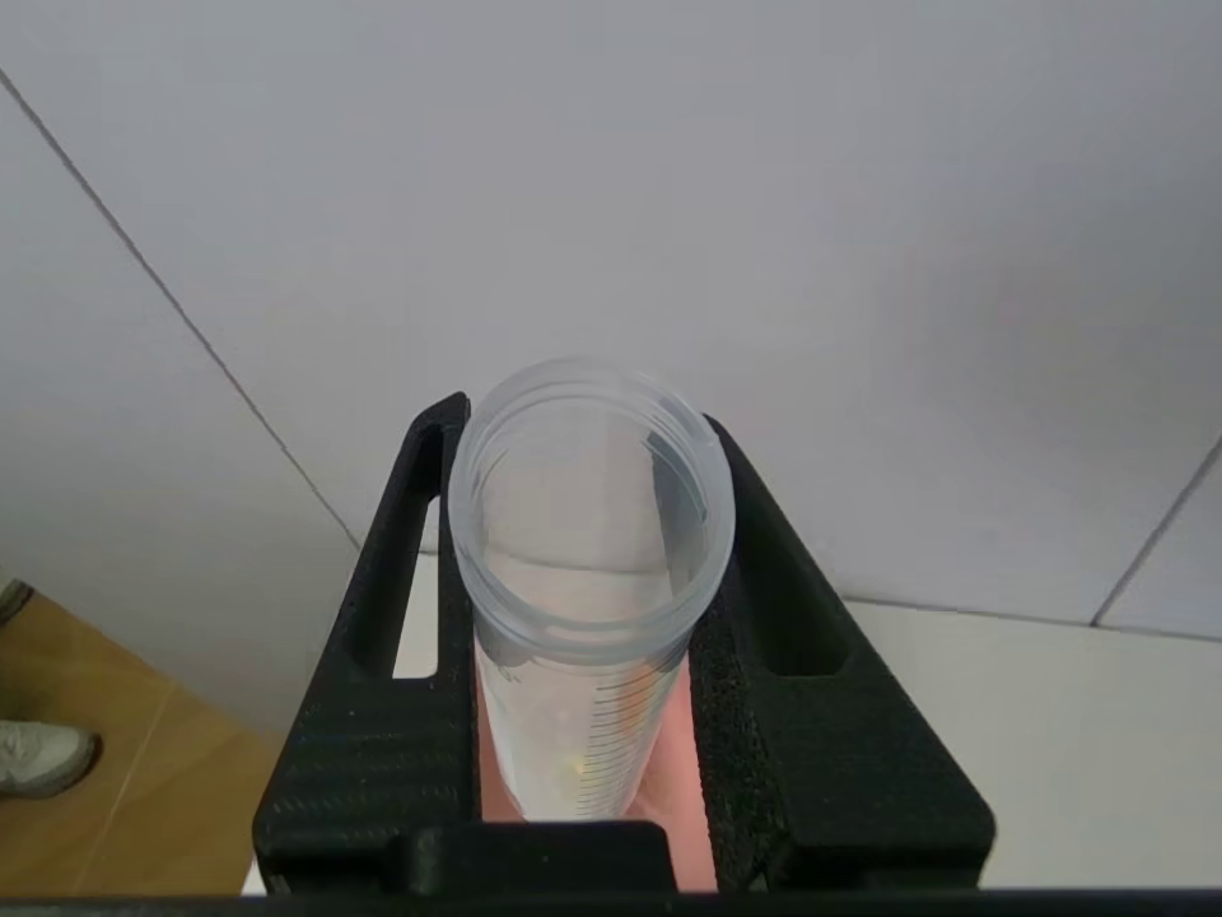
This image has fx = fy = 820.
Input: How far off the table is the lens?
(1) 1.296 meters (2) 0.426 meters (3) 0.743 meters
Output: 2
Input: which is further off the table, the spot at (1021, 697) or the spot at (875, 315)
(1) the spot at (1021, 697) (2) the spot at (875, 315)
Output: 2
